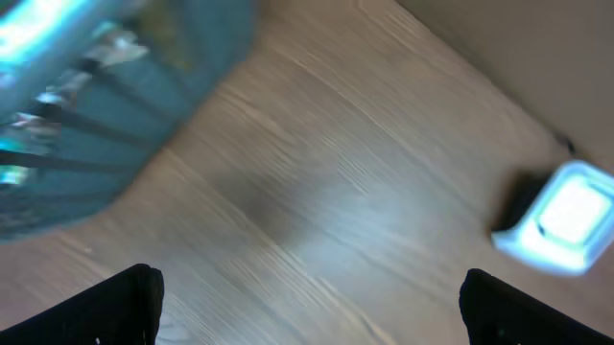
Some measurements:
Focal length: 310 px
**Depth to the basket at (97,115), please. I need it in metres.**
0.379 metres

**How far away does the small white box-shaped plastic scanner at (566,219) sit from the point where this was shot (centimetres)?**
36.8 centimetres

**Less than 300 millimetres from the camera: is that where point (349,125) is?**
no

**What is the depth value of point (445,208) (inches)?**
17.1 inches

